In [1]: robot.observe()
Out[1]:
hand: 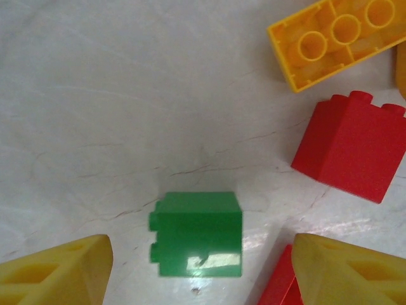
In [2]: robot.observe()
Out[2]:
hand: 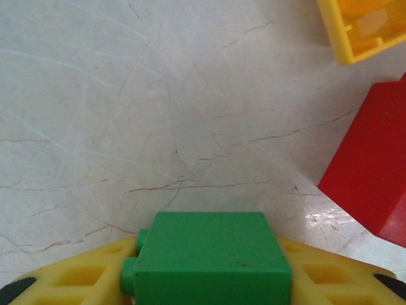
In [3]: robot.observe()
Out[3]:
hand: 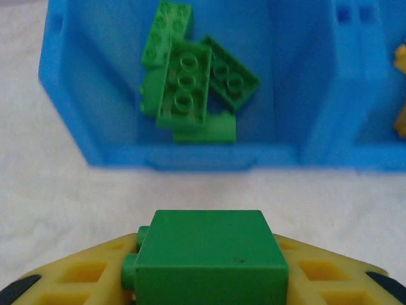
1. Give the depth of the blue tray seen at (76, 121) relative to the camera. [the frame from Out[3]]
~139 mm.
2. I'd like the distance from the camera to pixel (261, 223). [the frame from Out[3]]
~82 mm.
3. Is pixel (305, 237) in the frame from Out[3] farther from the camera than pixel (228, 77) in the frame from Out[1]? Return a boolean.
True
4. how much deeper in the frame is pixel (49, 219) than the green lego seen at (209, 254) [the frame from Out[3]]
~153 mm.
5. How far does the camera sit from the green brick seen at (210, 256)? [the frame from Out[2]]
~67 mm.
